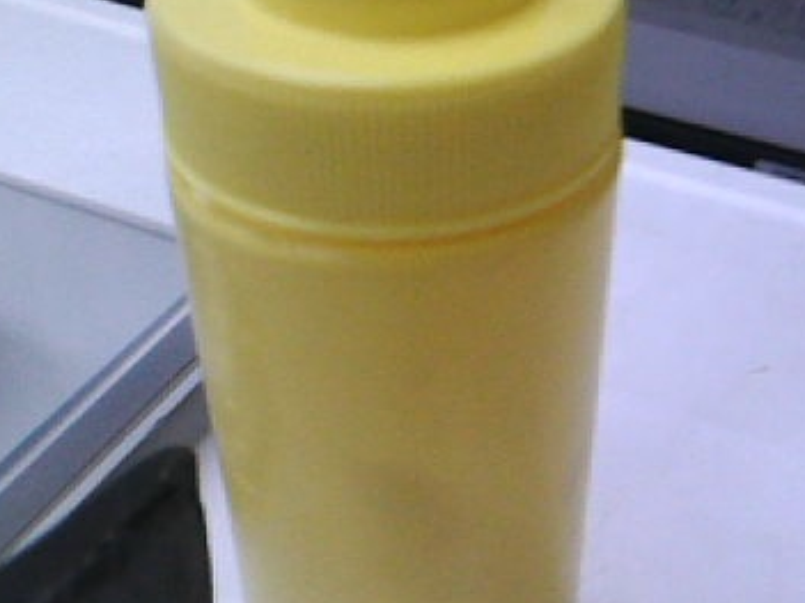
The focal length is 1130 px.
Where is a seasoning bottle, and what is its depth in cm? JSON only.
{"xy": [391, 40], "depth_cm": 13.2}
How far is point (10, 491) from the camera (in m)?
0.24
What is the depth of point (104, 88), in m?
0.45
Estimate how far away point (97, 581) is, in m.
0.09
